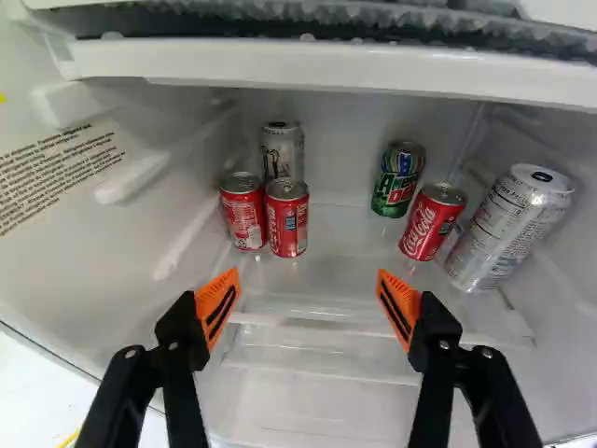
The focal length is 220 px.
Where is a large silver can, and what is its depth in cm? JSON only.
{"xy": [509, 227], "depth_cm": 22.0}
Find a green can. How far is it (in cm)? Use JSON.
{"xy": [398, 180], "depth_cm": 35.0}
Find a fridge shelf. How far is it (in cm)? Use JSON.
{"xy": [346, 265], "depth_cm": 40.3}
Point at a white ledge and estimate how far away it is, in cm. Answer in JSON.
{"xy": [309, 67], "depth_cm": 10.4}
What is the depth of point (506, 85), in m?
0.10
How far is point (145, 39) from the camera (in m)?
0.10
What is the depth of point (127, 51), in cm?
10.5
